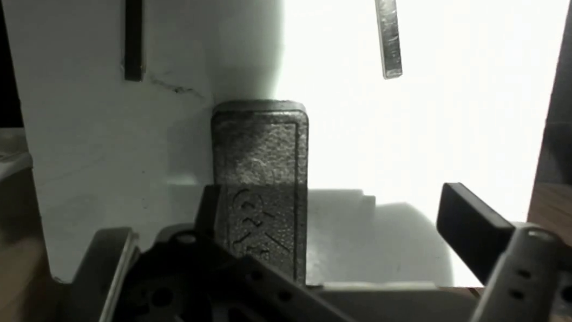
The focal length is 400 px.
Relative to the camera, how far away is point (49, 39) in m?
0.218

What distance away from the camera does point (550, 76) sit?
0.226 m

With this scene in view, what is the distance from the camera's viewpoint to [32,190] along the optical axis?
2.764 ft

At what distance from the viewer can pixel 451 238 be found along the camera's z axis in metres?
0.156

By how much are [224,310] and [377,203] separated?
0.163 meters

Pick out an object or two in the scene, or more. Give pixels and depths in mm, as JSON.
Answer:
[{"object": "eraser", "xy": [263, 151], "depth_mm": 219}]

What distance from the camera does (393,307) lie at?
91 mm

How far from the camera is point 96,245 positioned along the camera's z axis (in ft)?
0.338

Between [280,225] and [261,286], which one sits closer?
[261,286]

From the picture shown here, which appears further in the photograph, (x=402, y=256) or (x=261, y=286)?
(x=402, y=256)

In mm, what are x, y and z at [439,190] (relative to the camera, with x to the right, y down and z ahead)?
(91, 18, 241)

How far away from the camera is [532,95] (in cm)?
22.8

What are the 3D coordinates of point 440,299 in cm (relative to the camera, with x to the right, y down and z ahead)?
(3.6, 3.2, 9.5)

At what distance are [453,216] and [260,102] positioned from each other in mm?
117

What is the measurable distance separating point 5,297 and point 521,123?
57.8 cm

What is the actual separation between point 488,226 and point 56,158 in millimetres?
231

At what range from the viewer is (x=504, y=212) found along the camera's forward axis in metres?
0.246
